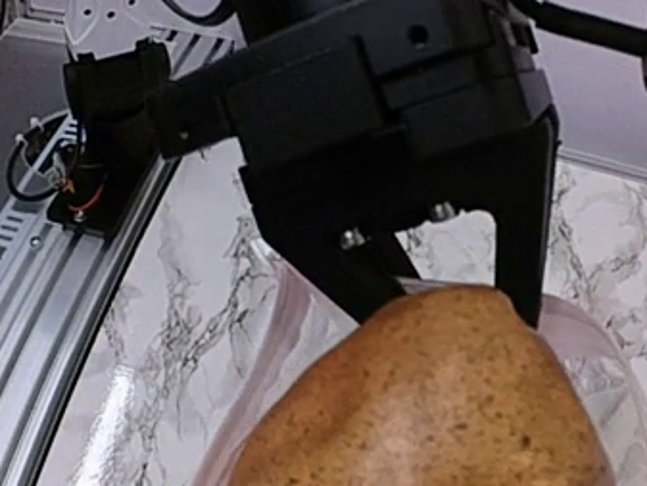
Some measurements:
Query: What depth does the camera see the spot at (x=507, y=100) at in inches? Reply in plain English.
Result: From where the picture was taken, the spot at (x=507, y=100) is about 4 inches away.
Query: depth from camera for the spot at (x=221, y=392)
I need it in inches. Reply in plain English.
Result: The spot at (x=221, y=392) is at a depth of 19 inches.
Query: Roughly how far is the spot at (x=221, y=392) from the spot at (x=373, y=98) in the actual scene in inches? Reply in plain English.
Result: Measured point to point, the spot at (x=221, y=392) and the spot at (x=373, y=98) are 16 inches apart.
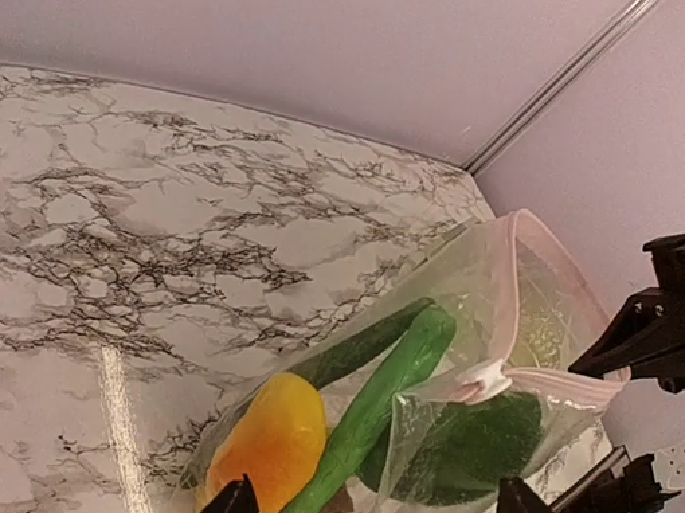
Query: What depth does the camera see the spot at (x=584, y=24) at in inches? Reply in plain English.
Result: From where the picture was taken, the spot at (x=584, y=24) is about 30 inches away.
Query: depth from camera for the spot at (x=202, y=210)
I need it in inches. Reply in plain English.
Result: The spot at (x=202, y=210) is at a depth of 21 inches.
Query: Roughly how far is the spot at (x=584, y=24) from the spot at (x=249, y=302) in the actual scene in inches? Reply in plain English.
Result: Measured point to point, the spot at (x=584, y=24) and the spot at (x=249, y=302) are 34 inches apart.
